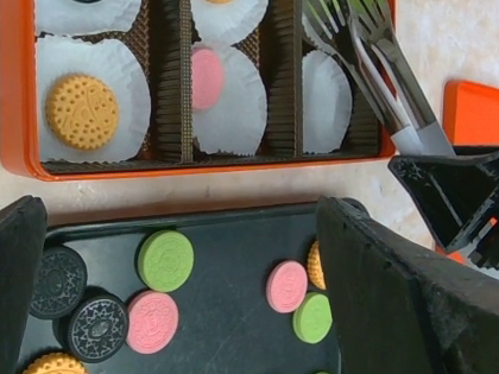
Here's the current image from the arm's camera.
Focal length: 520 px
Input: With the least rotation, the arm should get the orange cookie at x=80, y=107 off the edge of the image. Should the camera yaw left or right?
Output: Right
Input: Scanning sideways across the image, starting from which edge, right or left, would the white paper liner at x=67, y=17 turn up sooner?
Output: Left
